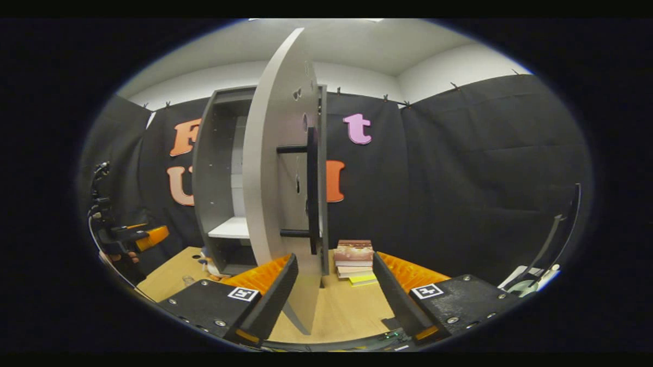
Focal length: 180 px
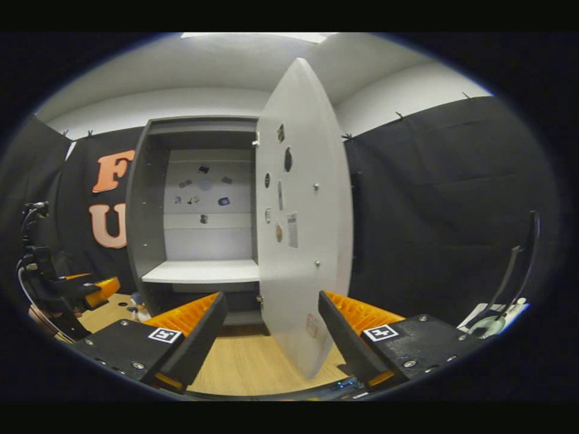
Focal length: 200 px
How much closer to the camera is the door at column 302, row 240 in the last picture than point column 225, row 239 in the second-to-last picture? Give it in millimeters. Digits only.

412

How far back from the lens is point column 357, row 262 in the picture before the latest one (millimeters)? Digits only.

717

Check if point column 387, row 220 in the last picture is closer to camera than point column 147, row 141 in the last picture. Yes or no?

No.

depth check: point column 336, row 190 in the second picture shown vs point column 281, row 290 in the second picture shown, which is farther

point column 281, row 290 in the second picture shown

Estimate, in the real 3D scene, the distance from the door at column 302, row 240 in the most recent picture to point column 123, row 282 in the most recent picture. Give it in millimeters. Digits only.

1242

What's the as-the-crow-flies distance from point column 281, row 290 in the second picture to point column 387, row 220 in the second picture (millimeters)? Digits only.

1014

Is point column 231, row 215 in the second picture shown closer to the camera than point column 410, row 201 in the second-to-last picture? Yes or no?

Yes.

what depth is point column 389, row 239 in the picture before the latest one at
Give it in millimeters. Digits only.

1170

